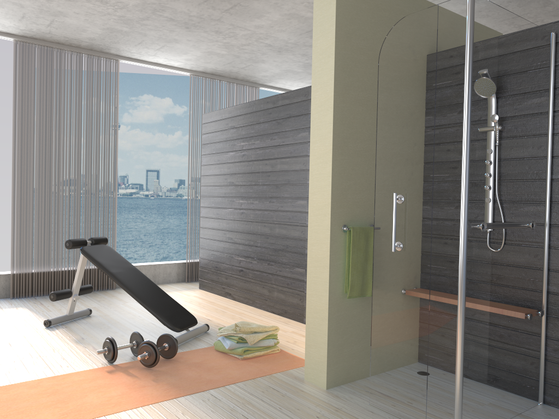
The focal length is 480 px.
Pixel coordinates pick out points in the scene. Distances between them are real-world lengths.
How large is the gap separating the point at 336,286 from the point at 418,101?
3.80 ft

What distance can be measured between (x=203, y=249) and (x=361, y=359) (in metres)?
3.21

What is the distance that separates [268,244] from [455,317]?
2750 mm

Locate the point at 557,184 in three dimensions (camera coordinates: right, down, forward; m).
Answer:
(1.54, -0.14, 2.67)

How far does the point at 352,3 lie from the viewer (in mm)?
2895

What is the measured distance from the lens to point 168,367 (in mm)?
3168

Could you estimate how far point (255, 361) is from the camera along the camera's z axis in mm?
3326

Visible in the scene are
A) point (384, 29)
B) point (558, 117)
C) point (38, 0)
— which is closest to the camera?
point (558, 117)

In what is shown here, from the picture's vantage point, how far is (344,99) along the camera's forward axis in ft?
9.44

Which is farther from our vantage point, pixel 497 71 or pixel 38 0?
pixel 38 0

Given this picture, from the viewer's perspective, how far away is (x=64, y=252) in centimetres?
542

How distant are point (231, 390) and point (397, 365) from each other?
98 centimetres

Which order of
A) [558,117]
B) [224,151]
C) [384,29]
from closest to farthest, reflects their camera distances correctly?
[558,117], [384,29], [224,151]

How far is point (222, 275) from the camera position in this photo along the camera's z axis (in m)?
5.51

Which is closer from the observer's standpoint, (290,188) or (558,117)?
(558,117)

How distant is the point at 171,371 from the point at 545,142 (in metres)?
2.60

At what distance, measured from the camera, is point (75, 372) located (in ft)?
9.95

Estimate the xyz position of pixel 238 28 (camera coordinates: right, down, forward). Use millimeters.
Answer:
(-392, -1751, 4671)

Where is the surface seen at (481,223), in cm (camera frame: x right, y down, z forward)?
(94, 7, 226)

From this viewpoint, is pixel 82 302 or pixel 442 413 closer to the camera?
pixel 442 413

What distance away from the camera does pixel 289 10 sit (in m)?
4.20

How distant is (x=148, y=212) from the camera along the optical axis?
3430 cm

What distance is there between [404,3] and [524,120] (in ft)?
4.01
